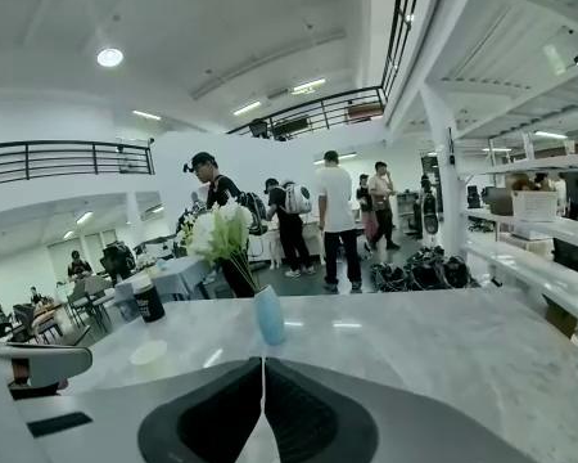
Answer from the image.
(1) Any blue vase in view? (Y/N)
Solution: Y
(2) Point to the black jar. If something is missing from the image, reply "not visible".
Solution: (152, 300)
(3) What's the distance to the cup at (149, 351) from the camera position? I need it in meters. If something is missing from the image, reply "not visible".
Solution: 0.25
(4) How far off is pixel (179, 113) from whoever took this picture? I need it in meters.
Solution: 4.94
